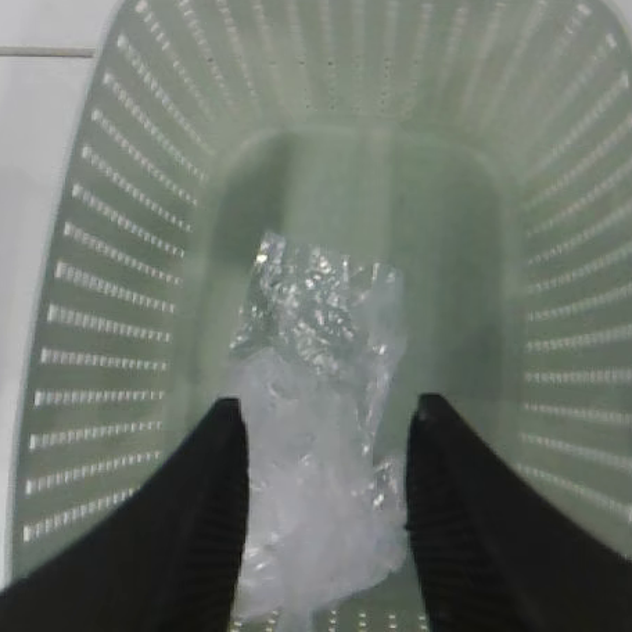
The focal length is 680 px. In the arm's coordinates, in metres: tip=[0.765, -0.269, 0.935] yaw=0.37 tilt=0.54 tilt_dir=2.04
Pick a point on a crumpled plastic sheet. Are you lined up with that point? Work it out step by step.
Crumpled plastic sheet: at (316, 426)
Going straight down, the gripper lands at: (339, 379)
Offset right in the image ≈ -0.009 m
Offset up in the image ≈ -0.017 m
Image right, in the arm's axes = (cos(yaw), sin(yaw)) = (cos(0.37), sin(0.37)) = (0.932, 0.362)
Image up, in the arm's axes = (-sin(yaw), cos(yaw)) = (-0.362, 0.932)
Move = offset right × image right + offset up × image up = -0.009 × (0.932, 0.362) + (-0.017) × (-0.362, 0.932) = (-0.002, -0.019) m
New position = tip + move = (0.765, -0.269) + (-0.002, -0.019) = (0.763, -0.288) m
Length of the move = √((-0.002)² + (-0.019)²) = 0.019 m
Lined up (within 0.02 m)? 0.019 < 0.02, so yes
